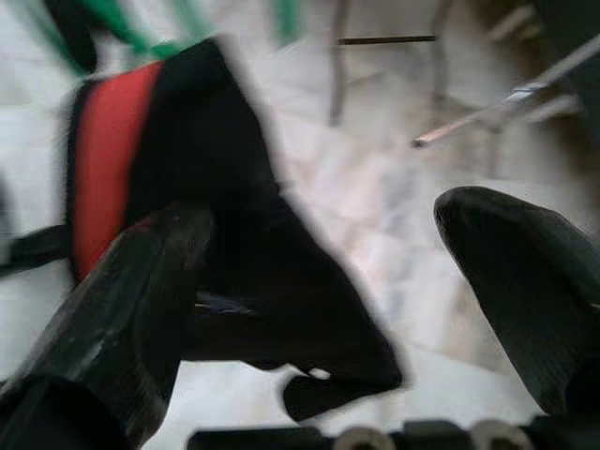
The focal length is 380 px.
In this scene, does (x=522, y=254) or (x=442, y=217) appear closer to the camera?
(x=522, y=254)

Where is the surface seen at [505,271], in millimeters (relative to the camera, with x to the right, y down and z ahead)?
(40, 10, 75)

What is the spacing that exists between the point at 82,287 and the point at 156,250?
0.043 feet

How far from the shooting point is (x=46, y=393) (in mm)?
54

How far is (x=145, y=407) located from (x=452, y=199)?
0.268 feet

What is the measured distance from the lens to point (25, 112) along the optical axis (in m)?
0.870

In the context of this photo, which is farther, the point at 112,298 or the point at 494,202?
the point at 494,202

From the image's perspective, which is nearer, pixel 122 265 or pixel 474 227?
pixel 122 265

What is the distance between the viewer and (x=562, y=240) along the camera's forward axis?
0.066 m

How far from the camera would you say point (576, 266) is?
6.0cm

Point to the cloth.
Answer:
(224, 187)

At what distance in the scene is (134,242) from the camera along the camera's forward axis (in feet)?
0.228

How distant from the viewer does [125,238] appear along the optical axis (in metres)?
0.071

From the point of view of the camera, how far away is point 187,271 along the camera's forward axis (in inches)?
3.04

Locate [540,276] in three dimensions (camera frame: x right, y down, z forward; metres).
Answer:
(0.041, 0.010, 0.065)

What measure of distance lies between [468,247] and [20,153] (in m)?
1.033

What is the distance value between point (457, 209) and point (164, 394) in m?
0.076

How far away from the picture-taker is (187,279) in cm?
7.6
